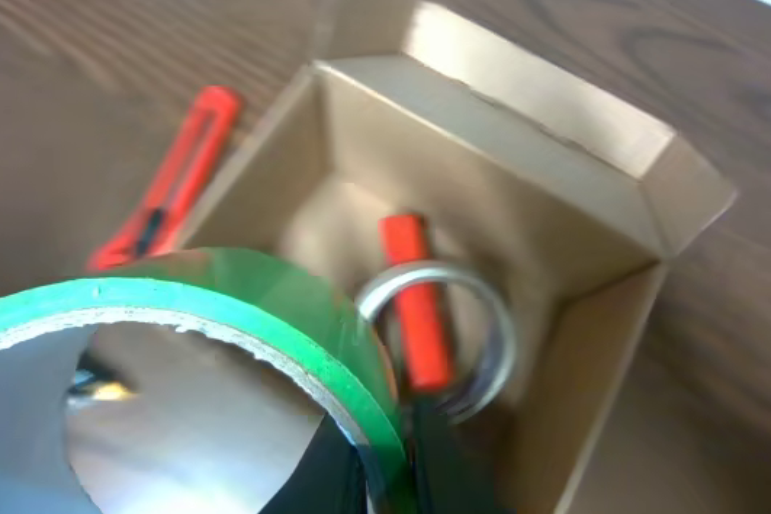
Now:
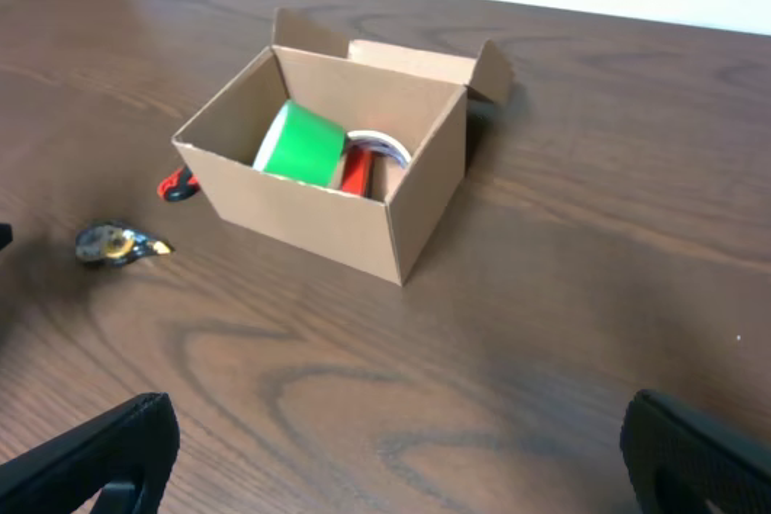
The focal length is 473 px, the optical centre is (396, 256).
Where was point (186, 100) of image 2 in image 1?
[126, 55]
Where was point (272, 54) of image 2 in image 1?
[315, 84]
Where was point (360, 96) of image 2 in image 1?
[461, 184]
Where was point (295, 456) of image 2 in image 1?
out of view
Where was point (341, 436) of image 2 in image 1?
out of view
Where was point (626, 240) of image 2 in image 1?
out of view
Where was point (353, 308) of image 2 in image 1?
out of view
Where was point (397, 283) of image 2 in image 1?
hidden
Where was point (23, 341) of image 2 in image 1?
out of view
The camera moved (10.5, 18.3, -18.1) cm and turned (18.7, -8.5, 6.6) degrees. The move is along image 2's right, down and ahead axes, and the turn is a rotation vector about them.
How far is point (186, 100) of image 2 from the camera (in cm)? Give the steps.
In image 1: (126, 55)
Lens distortion: small
Corrected for the turn = (126, 55) rotated by (-18.7, 8.5, -6.6) degrees = (217, 251)
Disparity in y = 251 − 100 = 151 px
Pixels from centre = 251 − 256 = -5 px
Depth = (focal length × move down − pixels from centre × move ahead) ÷ disparity = (473 × 18.3 − (-5) × (-18.1)) ÷ 151 = (8655.9 − 90.5) ÷ 151 = 8565.4 ÷ 151 = 56.7 cm
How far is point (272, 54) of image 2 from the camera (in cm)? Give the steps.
In image 1: (315, 84)
Lens distortion: small
Corrected for the turn = (315, 84) rotated by (-18.7, 8.5, -6.6) degrees = (380, 252)
Disparity in y = 252 − 54 = 198 px
Pixels from centre = 252 − 256 = -4 px
Depth = (focal length × move down − pixels from centre × move ahead) ÷ disparity = (473 × 18.3 − (-4) × (-18.1)) ÷ 198 = (8655.9 − 72.4) ÷ 198 = 8583.5 ÷ 198 = 43.4 cm
